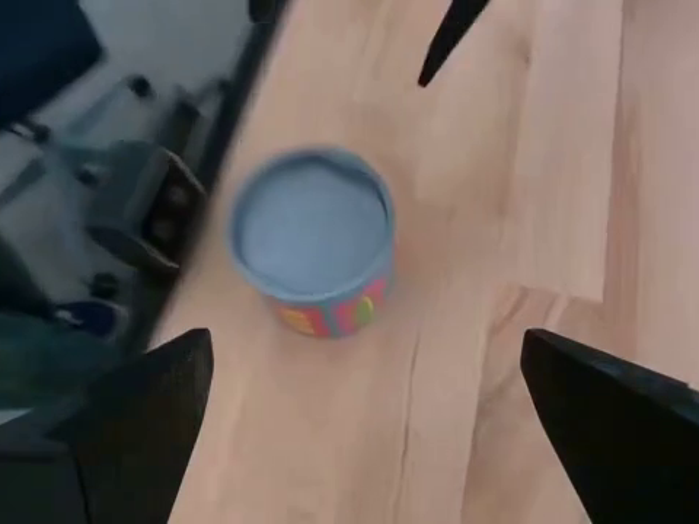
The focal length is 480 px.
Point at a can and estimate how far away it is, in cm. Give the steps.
Position in the image: (312, 219)
Endpoints: (229, 242), (393, 242)
Size in pixels = 393 - 229 = 164 px
Real size ≈ 6.1 cm
Depth = focal length × real size / size in pixels = 480 × 6.1 / 164 = 17.9 cm
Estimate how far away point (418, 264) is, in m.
0.23
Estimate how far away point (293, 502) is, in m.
0.19
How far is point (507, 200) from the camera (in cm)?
23.2
